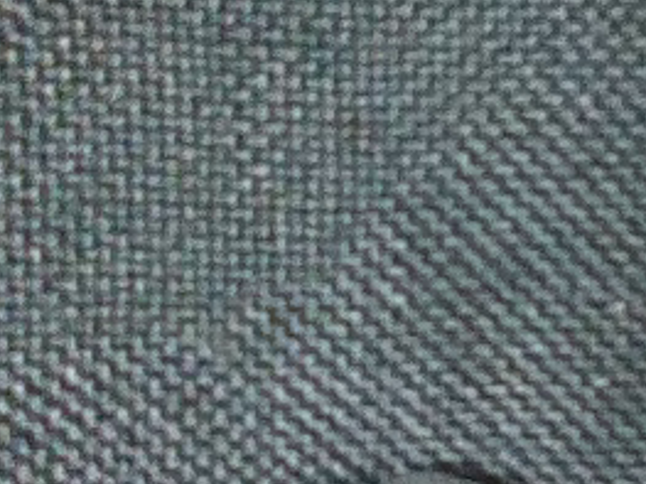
**Kindly provide the distance between point (634, 342) and point (539, 114). I need it in cm.**
2 cm

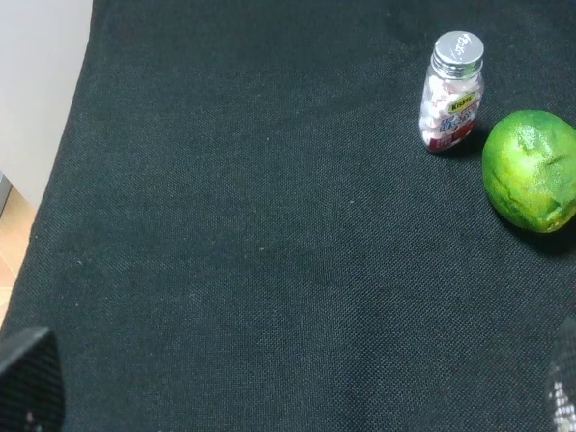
**Kindly provide the distance between the green fruit at (534, 170) and point (274, 243). I need it in cm.**
17 cm

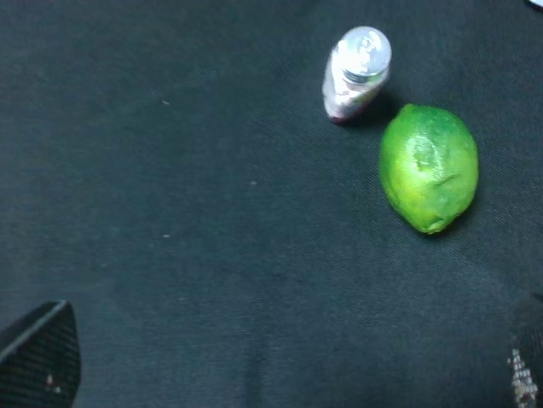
**Kindly provide the distance between the bottle at (356, 74) and point (418, 160). I need it in cm.**
7 cm

